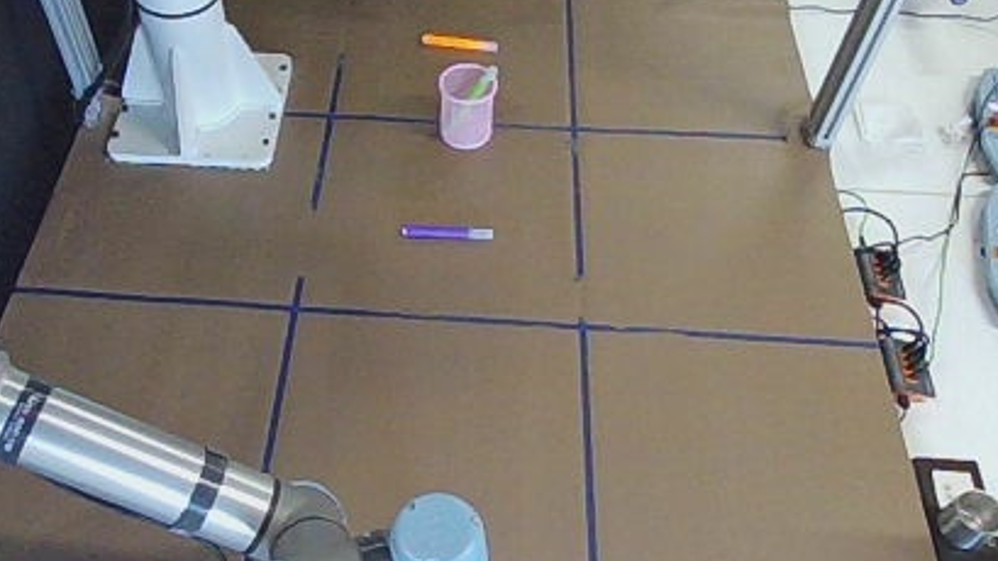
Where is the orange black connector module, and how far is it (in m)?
(879, 267), 1.385 m
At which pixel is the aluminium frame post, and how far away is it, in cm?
(886, 10), 123.2 cm
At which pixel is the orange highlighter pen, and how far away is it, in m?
(440, 40), 1.587 m
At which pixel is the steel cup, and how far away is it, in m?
(969, 520), 1.083 m
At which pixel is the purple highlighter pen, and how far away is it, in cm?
(430, 232), 133.1 cm
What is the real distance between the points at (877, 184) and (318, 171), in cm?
95.1
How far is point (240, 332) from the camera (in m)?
1.228
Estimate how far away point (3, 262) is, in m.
1.429
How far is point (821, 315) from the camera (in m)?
1.249
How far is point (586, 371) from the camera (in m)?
1.195
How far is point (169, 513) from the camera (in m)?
0.794
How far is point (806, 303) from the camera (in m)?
1.261
